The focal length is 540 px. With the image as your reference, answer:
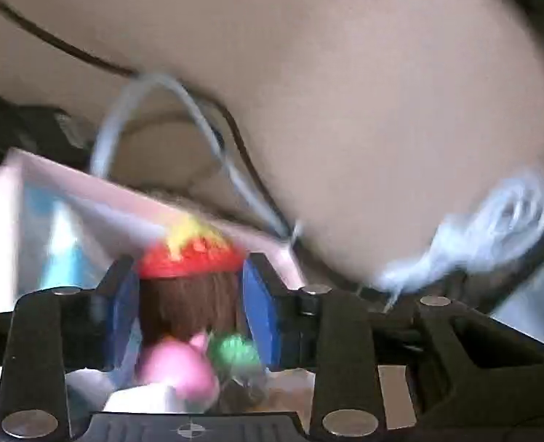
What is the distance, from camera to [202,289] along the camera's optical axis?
282 millimetres

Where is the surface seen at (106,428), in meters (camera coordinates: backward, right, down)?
(-0.063, -0.020, 0.027)

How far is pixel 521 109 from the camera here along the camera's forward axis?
18.52 inches

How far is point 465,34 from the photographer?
1.319 feet

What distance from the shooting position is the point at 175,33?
33.9cm

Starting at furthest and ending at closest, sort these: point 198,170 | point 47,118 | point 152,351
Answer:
point 198,170
point 47,118
point 152,351

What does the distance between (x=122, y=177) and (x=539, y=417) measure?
0.37 metres

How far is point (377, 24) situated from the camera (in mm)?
376

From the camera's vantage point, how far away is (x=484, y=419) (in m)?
0.07

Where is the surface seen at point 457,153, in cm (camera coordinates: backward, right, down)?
(-48.4, 17.4, -5.8)

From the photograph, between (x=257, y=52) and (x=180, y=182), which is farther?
(x=180, y=182)

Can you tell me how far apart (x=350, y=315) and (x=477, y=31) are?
382 millimetres

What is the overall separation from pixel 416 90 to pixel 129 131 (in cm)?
23.1

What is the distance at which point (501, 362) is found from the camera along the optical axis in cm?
8.5

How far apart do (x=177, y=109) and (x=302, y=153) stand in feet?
0.37

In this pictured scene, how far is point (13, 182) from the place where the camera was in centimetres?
23.9

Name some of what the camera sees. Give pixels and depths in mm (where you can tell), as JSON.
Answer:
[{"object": "doll", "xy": [188, 295], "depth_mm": 277}, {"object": "bag", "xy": [145, 397]}]

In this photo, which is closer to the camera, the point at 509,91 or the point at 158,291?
the point at 158,291
